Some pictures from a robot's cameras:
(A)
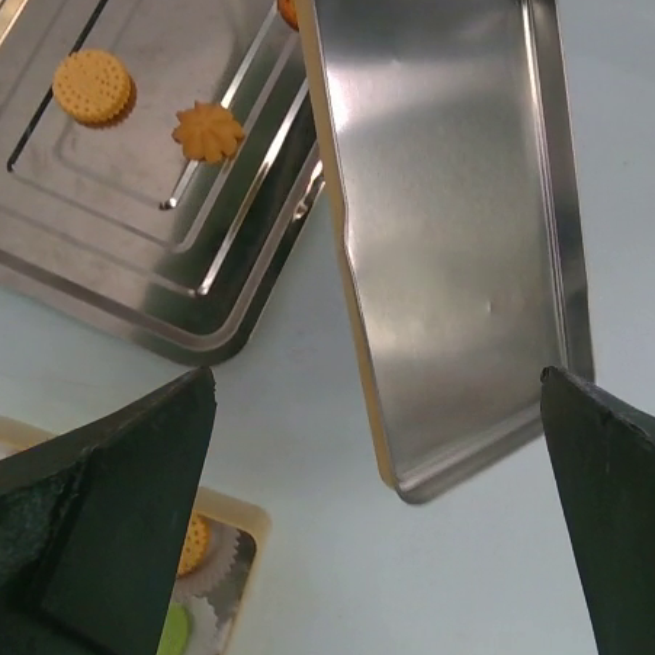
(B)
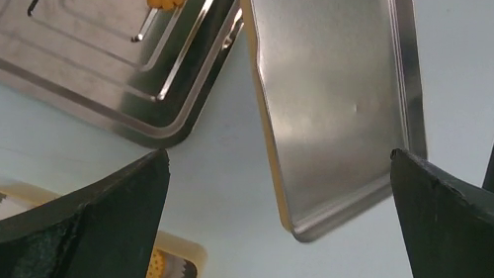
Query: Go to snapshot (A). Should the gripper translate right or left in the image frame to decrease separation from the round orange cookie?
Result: left
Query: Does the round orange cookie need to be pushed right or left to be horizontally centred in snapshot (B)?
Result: right
